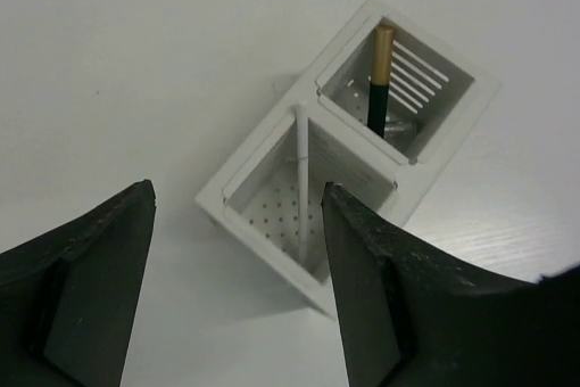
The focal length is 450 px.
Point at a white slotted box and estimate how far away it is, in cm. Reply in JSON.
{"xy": [441, 92], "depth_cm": 32.5}
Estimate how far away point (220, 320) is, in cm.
36.6
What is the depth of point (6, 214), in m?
0.396
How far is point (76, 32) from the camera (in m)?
0.453
